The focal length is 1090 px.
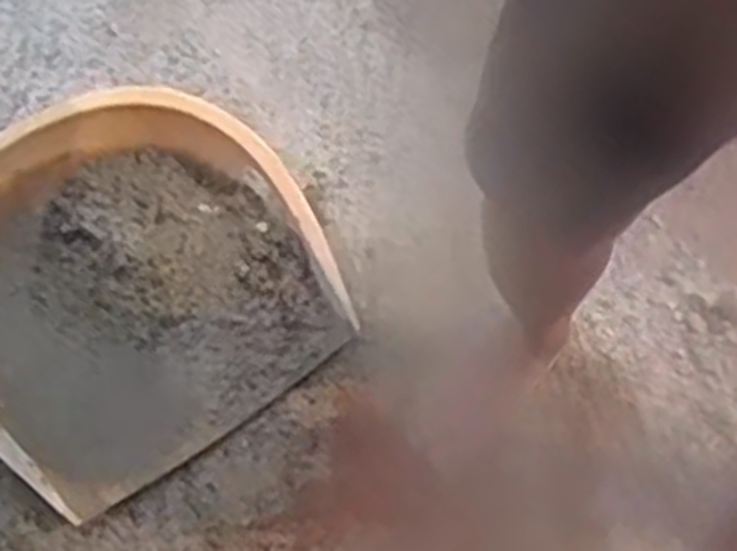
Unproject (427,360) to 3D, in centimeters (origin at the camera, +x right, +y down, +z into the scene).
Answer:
(6.7, 9.4, 122.8)

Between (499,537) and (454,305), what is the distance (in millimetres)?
259

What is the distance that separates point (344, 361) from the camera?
1.231 meters

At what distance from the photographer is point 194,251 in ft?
4.157

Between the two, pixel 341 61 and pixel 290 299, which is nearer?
pixel 290 299

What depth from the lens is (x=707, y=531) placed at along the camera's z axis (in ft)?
3.776

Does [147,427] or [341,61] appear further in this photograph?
[341,61]

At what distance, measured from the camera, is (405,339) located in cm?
123.3

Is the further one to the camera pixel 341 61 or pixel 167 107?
pixel 341 61

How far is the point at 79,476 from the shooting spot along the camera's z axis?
1.166 m

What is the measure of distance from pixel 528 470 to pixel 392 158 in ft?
1.337

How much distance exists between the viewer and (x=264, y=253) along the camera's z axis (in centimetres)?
127.0

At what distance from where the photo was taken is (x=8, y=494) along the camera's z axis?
1.200m

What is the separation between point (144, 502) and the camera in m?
1.190

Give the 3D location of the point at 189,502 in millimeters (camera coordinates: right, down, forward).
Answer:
(-188, 240, 1196)

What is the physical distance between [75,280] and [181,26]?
1.257 ft

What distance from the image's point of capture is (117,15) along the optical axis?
144.7 cm

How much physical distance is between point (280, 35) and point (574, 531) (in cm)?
72.4

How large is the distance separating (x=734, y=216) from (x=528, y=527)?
44.5cm

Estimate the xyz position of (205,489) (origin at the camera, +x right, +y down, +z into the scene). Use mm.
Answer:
(-172, 227, 1200)

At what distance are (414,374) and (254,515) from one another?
8.86 inches
